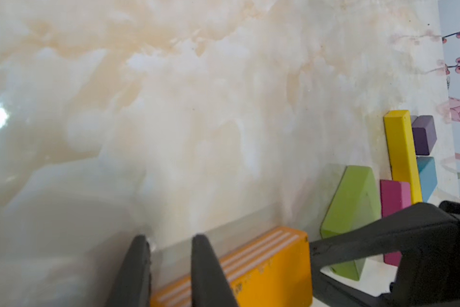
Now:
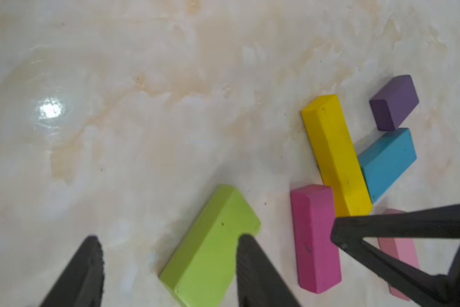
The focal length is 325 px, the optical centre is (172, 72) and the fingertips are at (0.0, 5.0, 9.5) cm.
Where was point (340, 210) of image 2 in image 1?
[411, 200]
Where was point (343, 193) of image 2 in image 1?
[413, 190]
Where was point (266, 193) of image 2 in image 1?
[370, 176]
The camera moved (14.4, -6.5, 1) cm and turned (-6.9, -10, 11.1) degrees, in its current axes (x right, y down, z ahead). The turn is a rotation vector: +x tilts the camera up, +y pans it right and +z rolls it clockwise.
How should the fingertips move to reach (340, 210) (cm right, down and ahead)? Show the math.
Match in image 1: (411, 200)
Lens distortion: small
With the camera's turn undone = (411, 200) rotated by (6.9, 10, -11.1) degrees = (522, 114)
Shift in x = 522 − 340 = 182 px
Pixels from centre = 522 − 172 = 350 px
Depth = (focal length × move right − pixels from centre × move ahead) / shift = (325 × 14.4 − 350 × 1) / 182 = (4680 − 350) / 182 = 4330 / 182 = 23.8 cm
Right of the camera ≈ 12.3 cm
Down from the camera ≈ 9.5 cm
Offset = (right, down, depth) − fingertips = (12.3, 9.5, 23.8) − (0.0, 5.0, 9.5) = (12.3, 4.5, 14.3) cm
If I closed now, would that point be between the fingertips? no
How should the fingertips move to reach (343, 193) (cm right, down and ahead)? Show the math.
Match in image 1: (413, 190)
Lens distortion: small
With the camera's turn undone = (413, 190) rotated by (6.9, 10, -11.1) degrees = (524, 103)
Shift in x = 524 − 343 = 181 px
Pixels from centre = 524 − 172 = 352 px
Depth = (focal length × move right − pixels from centre × move ahead) / shift = (325 × 14.4 − 352 × 1) / 181 = (4680 − 352) / 181 = 4328 / 181 = 23.9 cm
Right of the camera ≈ 12.6 cm
Down from the camera ≈ 8.4 cm
Offset = (right, down, depth) − fingertips = (12.6, 8.4, 23.9) − (0.0, 5.0, 9.5) = (12.6, 3.4, 14.4) cm
If I closed now, would that point be between the fingertips? no
